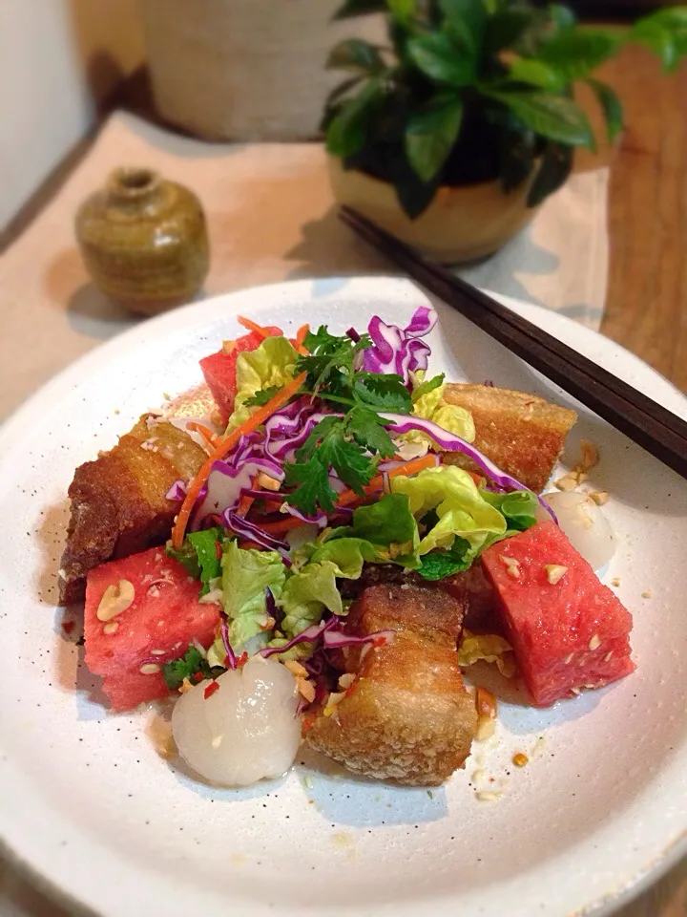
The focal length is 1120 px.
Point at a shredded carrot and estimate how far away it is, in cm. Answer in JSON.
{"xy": [225, 451], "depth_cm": 37.8}
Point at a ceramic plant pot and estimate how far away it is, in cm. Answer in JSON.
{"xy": [444, 216], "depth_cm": 50.8}
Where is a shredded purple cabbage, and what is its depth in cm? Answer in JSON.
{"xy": [457, 446], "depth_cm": 38.1}
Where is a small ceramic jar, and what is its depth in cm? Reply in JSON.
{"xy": [143, 241], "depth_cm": 49.0}
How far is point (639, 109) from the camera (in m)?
0.705
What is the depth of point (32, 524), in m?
0.387
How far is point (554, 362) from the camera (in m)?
0.416
